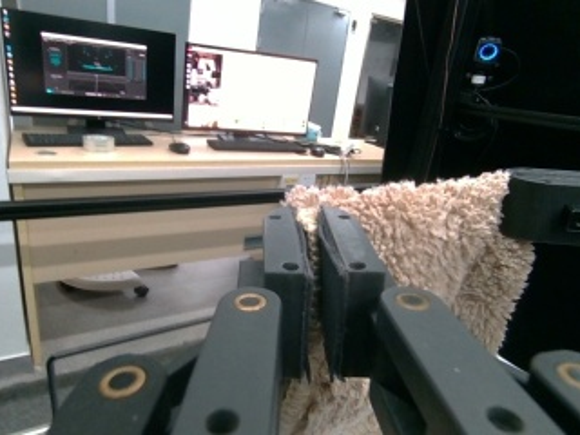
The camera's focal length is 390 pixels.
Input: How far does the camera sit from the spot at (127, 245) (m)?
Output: 1.371m
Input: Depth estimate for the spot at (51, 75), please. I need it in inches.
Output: 53.9in
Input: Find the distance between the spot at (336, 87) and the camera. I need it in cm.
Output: 454.5cm
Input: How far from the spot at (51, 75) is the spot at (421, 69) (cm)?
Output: 133.2cm
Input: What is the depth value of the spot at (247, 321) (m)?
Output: 0.063m
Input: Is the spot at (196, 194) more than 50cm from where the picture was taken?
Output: Yes
